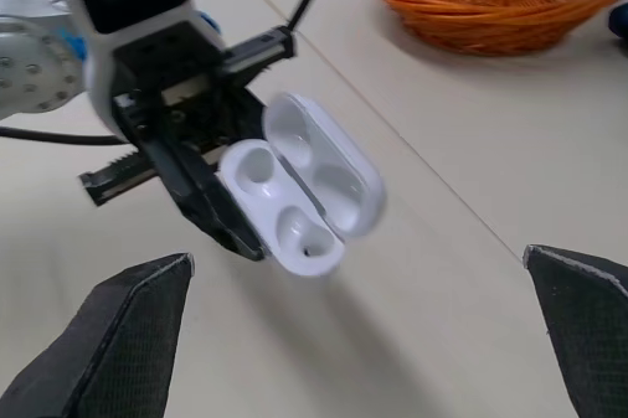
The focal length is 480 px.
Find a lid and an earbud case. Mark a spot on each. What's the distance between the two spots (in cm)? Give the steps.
Lid: at (343, 184), depth: about 16.2 cm
Earbud case: at (304, 185), depth: about 17.2 cm
Gap across the image: about 1.3 cm
Depth gap = 17.2 - 16.2 = 1.0 cm
Straight-line distance = sqrt(gap across the image^2 + depth gap^2) = sqrt(1.3^2 + 1.0^2) = 1.6 cm
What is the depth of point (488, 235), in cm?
36.0
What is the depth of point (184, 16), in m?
0.200
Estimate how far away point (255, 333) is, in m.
0.309
